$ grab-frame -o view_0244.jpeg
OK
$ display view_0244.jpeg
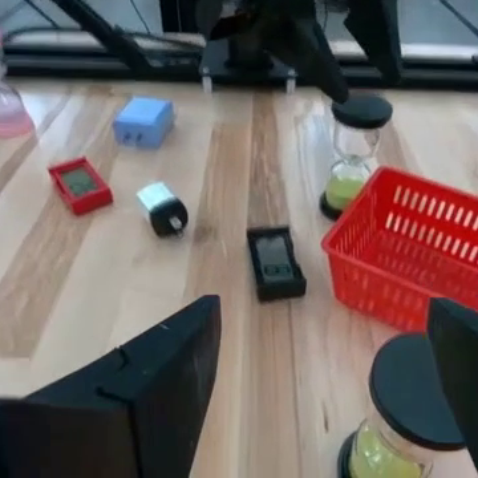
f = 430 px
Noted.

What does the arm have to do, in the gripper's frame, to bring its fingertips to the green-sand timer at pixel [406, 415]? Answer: Right: 33 mm, down: 55 mm and forward: 25 mm.
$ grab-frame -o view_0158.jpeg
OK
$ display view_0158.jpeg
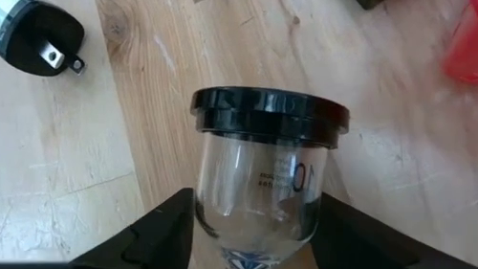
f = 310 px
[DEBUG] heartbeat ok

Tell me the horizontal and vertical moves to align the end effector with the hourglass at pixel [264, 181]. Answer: Right: 1 mm and up: 19 mm.
